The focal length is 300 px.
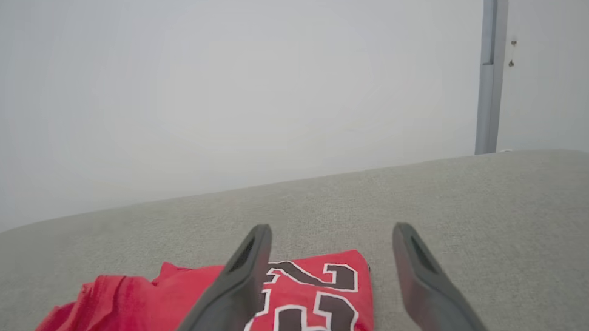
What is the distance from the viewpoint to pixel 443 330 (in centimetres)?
6.2

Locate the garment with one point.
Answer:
[307,321]

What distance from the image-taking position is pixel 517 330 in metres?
0.172

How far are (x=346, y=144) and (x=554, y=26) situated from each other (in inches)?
16.55

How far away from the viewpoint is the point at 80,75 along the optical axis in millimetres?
606

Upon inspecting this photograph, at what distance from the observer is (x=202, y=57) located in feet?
1.876

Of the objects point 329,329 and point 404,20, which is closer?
point 329,329

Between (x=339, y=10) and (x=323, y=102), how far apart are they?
0.160 metres

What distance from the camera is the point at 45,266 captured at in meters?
0.396

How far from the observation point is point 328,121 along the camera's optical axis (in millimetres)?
597

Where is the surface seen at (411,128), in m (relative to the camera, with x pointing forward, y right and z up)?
(0.580, 0.232, 0.073)

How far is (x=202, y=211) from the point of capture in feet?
1.393

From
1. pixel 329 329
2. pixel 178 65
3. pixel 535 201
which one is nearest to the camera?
pixel 329 329

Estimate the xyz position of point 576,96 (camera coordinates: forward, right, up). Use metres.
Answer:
(0.517, 0.538, 0.134)

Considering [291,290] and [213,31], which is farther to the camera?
[213,31]

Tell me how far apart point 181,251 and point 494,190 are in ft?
1.154

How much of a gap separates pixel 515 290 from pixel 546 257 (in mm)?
48

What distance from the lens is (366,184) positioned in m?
0.382
